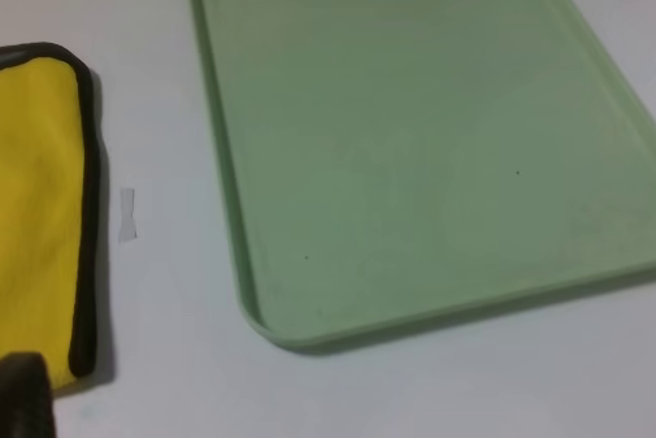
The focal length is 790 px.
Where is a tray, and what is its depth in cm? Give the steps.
Location: (437, 143)
Edges: (219, 154), (614, 65)
Span in pixels = sqrt((614 - 219)**2 + (154 - 65)**2) = 405 px
Actual span ~ 26.5 cm
Depth = focal length * actual span / span in pixels = 790 * 26.5 / 405 = 51.7 cm
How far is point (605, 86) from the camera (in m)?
0.520
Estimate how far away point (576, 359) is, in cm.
40.2
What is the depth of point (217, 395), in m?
0.398
